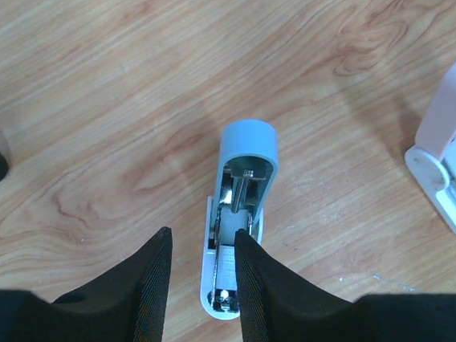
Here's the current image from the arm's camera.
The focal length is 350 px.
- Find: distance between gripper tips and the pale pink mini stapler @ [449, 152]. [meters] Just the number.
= 0.127
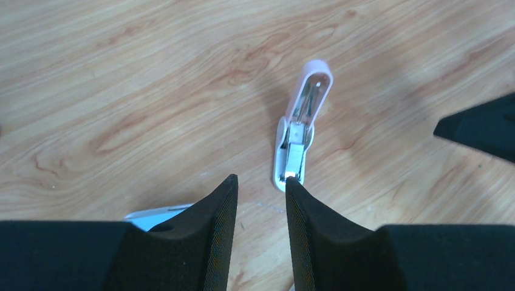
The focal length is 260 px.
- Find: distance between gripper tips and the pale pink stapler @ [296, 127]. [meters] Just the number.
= 0.090
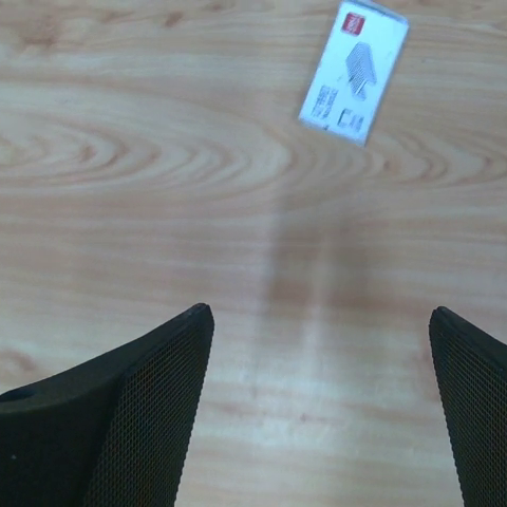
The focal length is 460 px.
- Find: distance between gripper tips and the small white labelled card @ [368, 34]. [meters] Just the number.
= 0.126
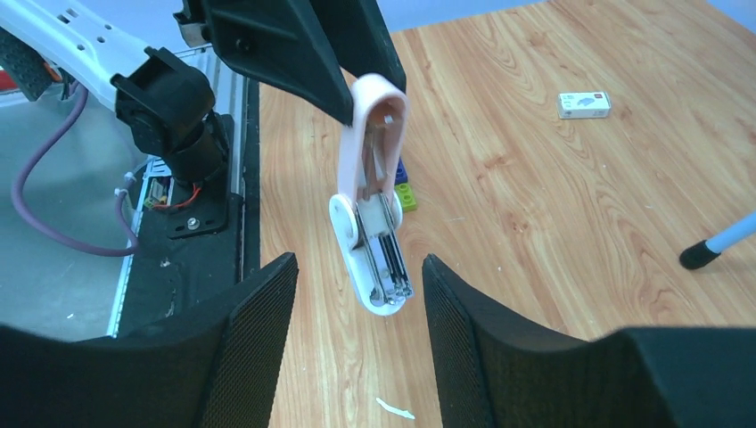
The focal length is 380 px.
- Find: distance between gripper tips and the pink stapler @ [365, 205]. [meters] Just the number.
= 0.035
